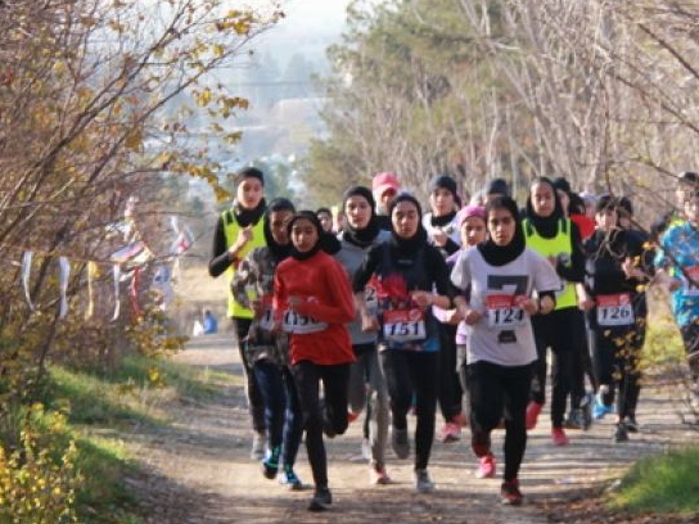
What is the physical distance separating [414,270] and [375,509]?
1.98m

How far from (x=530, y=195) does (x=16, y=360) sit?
7.11 meters

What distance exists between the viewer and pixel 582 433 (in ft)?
109

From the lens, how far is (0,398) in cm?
2148

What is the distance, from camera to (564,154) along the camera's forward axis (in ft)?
185

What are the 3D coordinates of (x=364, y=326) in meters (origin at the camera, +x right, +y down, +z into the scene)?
(0.10, 0.42, 25.21)

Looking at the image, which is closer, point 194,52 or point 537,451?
point 194,52

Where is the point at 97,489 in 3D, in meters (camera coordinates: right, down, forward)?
(-1.60, 1.45, 24.72)

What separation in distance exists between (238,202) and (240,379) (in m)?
30.6

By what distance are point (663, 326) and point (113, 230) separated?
11.9 meters

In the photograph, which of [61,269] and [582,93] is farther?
[582,93]

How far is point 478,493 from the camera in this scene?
86.8 feet

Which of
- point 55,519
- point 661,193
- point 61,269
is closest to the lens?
point 55,519

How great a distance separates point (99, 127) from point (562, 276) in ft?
19.5

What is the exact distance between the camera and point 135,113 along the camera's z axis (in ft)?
78.5

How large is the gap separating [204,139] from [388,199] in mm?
5567

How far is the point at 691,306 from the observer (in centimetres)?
2802

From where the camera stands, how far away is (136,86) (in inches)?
909

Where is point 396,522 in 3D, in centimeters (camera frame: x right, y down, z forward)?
(29, 159, 2370)

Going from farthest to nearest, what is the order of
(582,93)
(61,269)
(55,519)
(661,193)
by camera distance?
1. (582,93)
2. (661,193)
3. (61,269)
4. (55,519)

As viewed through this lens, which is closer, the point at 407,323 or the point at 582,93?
the point at 407,323

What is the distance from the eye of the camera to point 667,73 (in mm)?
24156

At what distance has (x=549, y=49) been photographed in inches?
2031
